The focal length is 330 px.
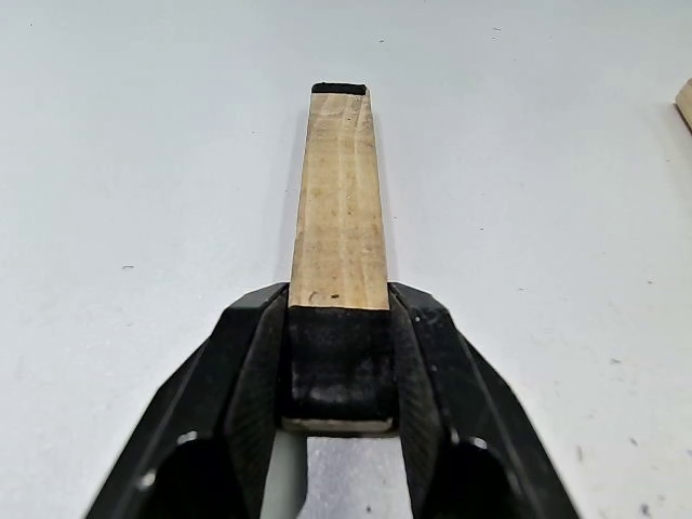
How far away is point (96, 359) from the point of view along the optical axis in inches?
3.75

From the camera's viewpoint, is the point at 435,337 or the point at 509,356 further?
the point at 509,356

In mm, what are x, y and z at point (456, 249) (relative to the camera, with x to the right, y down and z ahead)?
(41, -10, 121)

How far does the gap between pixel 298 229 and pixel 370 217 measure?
0.96 inches

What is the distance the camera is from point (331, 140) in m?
0.131

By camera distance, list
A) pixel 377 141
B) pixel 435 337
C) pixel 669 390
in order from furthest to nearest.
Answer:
pixel 377 141
pixel 669 390
pixel 435 337

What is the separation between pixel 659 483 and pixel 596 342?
3.9 centimetres

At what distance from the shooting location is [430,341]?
0.066 meters

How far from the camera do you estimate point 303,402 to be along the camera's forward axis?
3.05 inches

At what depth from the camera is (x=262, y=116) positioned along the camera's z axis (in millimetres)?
157

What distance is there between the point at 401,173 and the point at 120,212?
0.112 metres

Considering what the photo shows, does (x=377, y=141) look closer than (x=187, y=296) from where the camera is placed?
No

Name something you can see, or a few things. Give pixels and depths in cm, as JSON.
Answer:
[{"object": "short bar", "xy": [341, 207], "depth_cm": 11.3}]

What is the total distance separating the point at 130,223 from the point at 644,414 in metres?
0.178

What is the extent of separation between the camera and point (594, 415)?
0.301 ft

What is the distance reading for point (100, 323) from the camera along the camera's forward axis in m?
0.101

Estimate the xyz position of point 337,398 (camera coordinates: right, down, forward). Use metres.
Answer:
(-0.002, 0.029, 0.078)

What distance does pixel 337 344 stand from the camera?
8.6 centimetres
